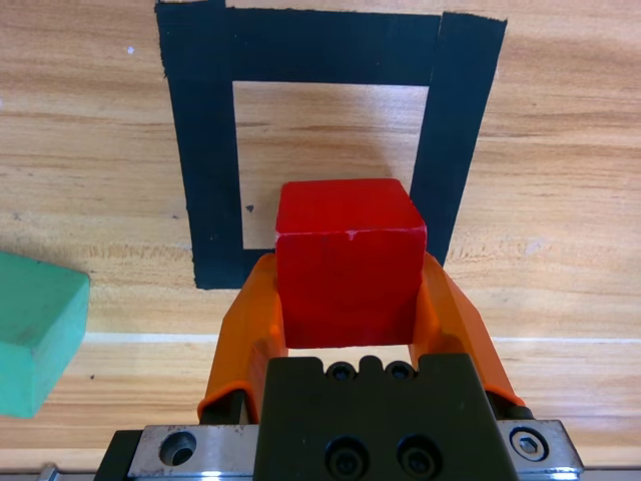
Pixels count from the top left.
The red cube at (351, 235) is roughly 4.0cm across.
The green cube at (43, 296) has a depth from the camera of 14.3cm.
